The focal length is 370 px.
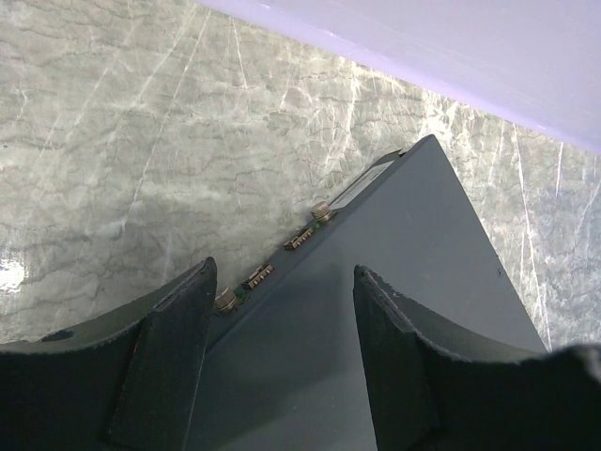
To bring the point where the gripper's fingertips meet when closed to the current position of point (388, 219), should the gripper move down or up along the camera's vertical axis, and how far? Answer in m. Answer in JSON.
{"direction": "up", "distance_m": 0.022}

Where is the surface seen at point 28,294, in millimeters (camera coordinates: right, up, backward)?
(-107, -26, -143)

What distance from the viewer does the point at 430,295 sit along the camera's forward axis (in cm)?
19.8

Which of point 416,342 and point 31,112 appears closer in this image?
point 416,342

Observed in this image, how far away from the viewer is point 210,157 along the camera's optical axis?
187mm

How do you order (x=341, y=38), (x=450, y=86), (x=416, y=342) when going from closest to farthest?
1. (x=416, y=342)
2. (x=341, y=38)
3. (x=450, y=86)

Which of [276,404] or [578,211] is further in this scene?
[578,211]

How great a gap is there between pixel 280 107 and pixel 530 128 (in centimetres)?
27.9

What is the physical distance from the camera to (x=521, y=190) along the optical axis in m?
0.337

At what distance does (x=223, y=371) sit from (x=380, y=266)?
3.50 inches

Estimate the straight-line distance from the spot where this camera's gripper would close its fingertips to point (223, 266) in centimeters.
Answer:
4.8

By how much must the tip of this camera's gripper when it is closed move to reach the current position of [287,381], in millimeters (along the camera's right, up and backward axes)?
(1, -45, -1)

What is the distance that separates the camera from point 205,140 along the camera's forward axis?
0.610ft

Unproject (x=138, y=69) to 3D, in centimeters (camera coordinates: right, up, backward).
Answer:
(-7.6, 7.5, -17.2)

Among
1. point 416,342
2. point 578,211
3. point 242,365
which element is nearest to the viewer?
point 416,342

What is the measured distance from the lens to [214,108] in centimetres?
19.0

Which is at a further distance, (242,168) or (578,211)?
(578,211)

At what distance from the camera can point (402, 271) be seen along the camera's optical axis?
189 mm

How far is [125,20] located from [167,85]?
0.111ft

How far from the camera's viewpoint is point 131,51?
171mm

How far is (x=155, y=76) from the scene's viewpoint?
0.577 ft

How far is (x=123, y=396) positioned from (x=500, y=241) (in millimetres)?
317

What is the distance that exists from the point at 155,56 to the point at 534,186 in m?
0.347

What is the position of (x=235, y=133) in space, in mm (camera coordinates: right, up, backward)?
(-34, 50, -195)

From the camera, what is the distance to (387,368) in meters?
0.095

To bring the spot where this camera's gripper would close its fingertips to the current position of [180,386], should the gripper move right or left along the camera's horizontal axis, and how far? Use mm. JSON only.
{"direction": "left", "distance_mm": 29}

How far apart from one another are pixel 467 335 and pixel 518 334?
0.194 metres
